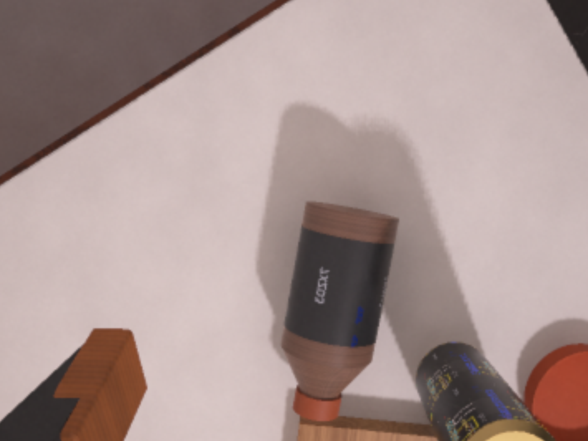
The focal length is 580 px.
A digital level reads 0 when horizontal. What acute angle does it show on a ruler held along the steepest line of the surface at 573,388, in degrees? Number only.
0
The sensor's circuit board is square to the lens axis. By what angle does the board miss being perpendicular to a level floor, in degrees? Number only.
84
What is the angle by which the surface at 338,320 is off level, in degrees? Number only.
4
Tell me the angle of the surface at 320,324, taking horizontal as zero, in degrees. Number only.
16
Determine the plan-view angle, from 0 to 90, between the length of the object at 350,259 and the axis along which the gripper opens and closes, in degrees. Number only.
80
